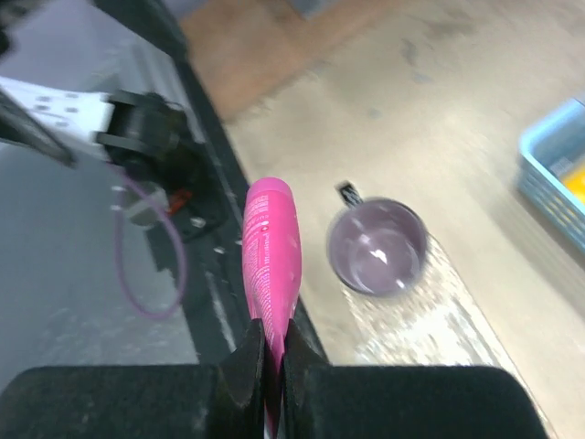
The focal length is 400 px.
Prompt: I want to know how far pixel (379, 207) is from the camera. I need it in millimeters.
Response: roughly 375 millimeters

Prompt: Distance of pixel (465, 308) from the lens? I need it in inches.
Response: roughly 15.8 inches

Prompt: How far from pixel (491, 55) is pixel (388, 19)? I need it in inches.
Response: roughly 5.6 inches

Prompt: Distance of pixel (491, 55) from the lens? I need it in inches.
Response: roughly 18.6 inches

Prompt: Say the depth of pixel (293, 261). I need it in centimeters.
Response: roughly 15.9 centimeters

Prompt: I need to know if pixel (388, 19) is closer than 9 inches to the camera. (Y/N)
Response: N

